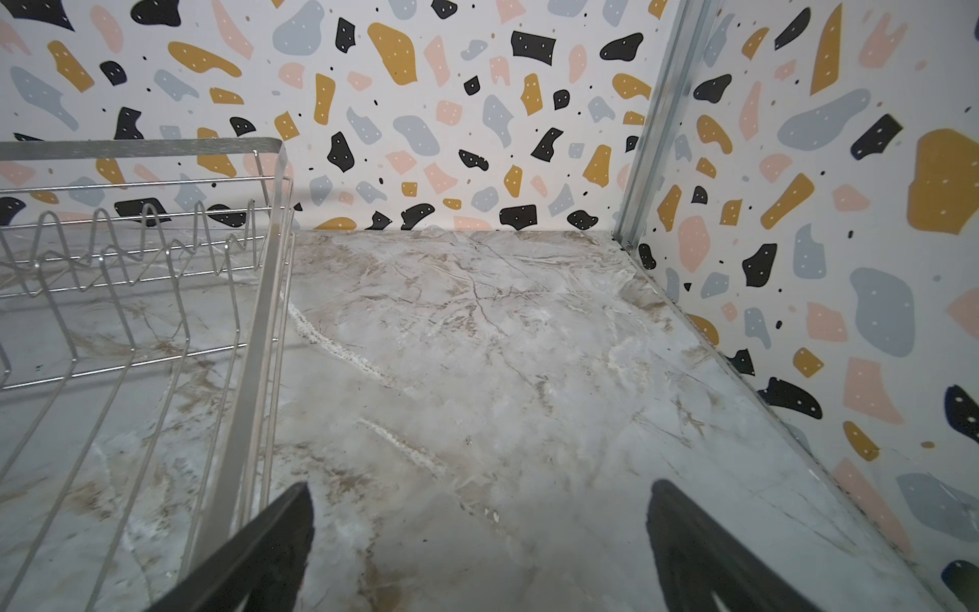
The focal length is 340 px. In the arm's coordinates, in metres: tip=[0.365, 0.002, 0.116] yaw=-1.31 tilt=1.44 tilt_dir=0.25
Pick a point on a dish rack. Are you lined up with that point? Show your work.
Dish rack: at (144, 300)
Going straight down, the gripper lands: below the image
Error right in the image ~ -0.301 m
Error up in the image ~ 0.214 m
Image right, in the arm's axes = (cos(yaw), sin(yaw)) = (cos(-1.31), sin(-1.31)) = (0.258, -0.966)
Image up, in the arm's axes = (-sin(yaw), cos(yaw)) = (0.966, 0.258)
Move = error right * image right + error up * image up = -0.301 * (0.258, -0.966) + 0.214 * (0.966, 0.258) = (0.129, 0.346) m
Target = tip + move = (0.365, 0.002) + (0.129, 0.346) = (0.494, 0.348) m
Length of the move = sqrt(0.129**2 + 0.346**2) = 0.369 m
Lined up (within 0.02 m)? 0.369 >= 0.02, so no
